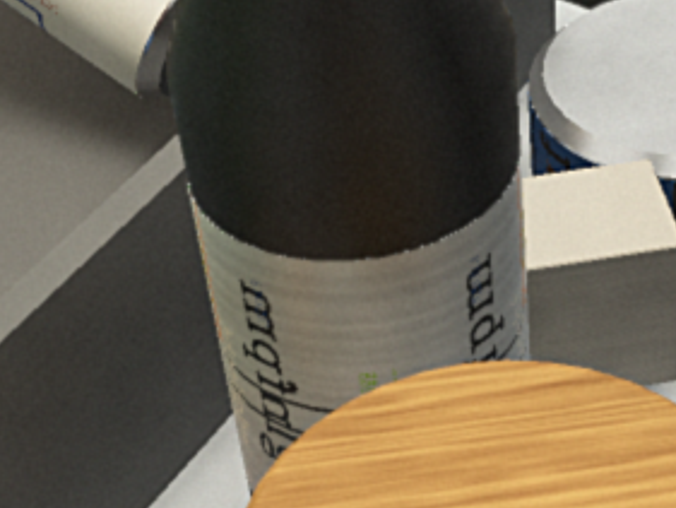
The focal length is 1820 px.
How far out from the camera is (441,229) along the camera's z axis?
0.306 meters

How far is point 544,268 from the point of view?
40.9 centimetres

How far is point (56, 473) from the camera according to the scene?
1.274ft

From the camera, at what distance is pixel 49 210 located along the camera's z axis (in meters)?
0.509

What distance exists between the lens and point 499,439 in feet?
0.926

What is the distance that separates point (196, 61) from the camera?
0.299 meters

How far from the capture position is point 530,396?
28.9cm

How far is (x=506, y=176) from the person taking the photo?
315mm

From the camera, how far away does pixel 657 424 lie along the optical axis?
0.281m
